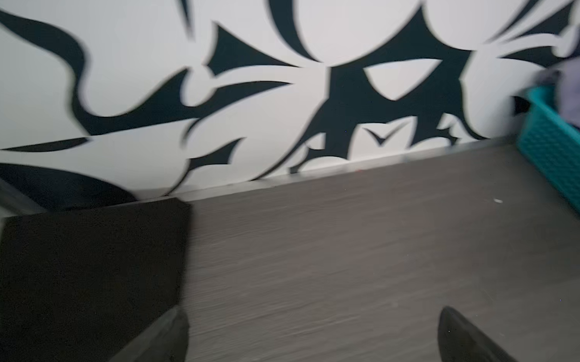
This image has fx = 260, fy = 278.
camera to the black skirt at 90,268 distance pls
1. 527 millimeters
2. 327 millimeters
2
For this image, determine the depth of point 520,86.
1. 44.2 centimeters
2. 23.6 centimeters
1
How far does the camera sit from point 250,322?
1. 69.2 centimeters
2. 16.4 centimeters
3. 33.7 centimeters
3
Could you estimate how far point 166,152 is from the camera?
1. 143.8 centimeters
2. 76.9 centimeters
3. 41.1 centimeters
3
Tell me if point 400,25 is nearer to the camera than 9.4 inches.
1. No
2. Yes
1
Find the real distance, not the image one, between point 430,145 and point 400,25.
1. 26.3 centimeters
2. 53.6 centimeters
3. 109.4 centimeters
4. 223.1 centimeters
1
